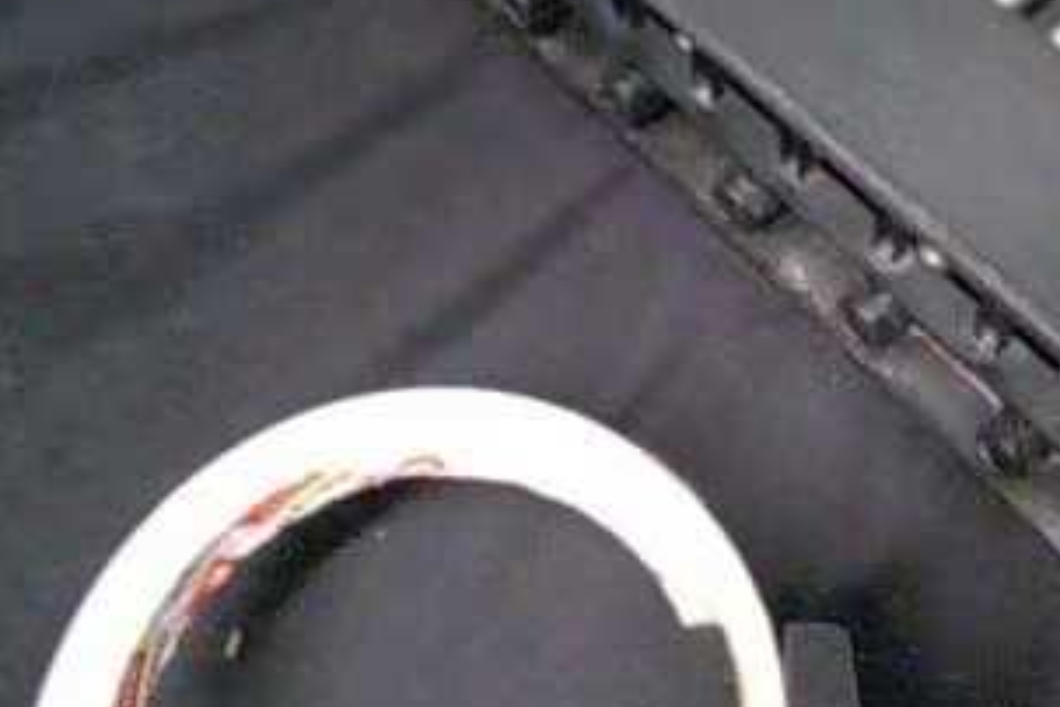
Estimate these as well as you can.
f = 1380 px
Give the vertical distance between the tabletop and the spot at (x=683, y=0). Approx. 0.088 metres
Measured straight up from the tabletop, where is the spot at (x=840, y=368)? Approx. 0.000 metres
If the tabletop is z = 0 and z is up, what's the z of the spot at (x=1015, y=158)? Approx. 0.089 metres
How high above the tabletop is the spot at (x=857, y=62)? Approx. 0.088 metres
